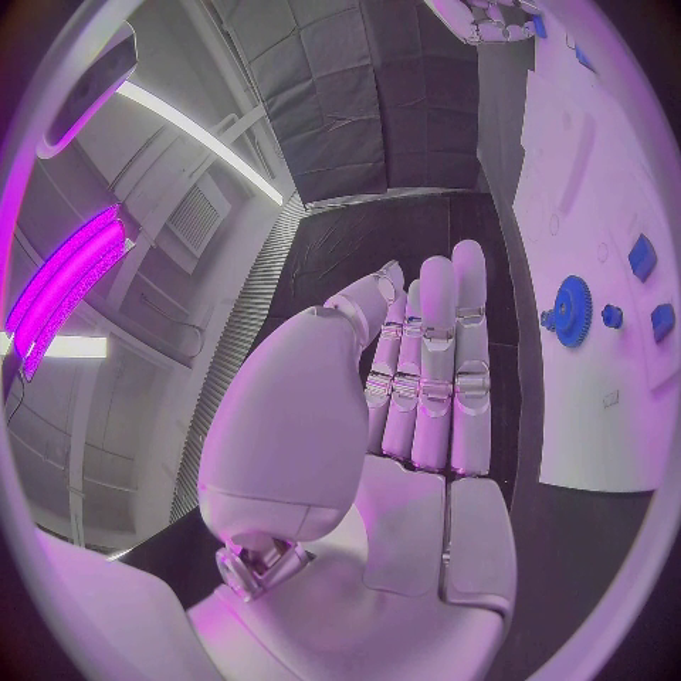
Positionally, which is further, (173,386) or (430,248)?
(173,386)

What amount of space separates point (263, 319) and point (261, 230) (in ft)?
2.83

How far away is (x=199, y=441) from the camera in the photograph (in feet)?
3.43

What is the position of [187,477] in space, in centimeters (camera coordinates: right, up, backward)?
(-113.1, -79.0, -99.2)

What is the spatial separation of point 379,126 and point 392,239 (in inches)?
21.05

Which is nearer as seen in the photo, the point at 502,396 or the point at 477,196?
the point at 502,396

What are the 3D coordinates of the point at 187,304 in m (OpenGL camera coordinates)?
(-1.408, 0.270, -1.396)

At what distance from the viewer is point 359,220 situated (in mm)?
1102

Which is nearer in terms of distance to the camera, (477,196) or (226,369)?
(477,196)

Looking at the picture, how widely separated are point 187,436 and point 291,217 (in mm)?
1621

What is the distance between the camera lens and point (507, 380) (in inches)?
22.54

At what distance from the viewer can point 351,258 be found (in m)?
1.01

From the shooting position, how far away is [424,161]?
88.2cm

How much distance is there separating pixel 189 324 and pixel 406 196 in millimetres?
1865

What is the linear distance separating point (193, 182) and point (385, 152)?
57.27 inches

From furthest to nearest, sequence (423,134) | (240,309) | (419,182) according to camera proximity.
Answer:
(240,309)
(419,182)
(423,134)

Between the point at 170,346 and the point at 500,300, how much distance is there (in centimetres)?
223.4

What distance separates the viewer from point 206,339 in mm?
1327

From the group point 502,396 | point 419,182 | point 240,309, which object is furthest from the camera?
point 240,309

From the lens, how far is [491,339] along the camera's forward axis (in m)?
0.63

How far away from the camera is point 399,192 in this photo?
1077 mm

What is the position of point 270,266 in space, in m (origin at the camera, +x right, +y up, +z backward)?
(-0.530, 0.437, -1.293)

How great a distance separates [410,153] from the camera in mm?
878
